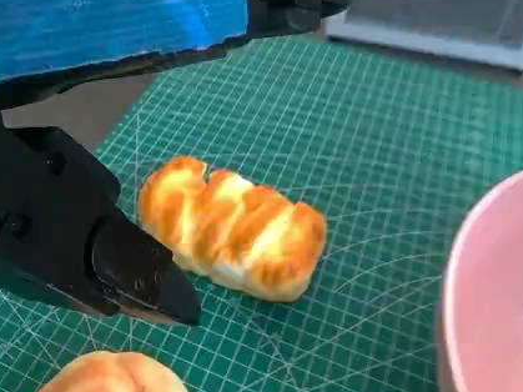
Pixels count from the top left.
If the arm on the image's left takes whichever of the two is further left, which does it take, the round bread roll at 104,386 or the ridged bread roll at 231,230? the round bread roll
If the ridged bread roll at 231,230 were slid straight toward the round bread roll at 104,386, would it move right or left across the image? left
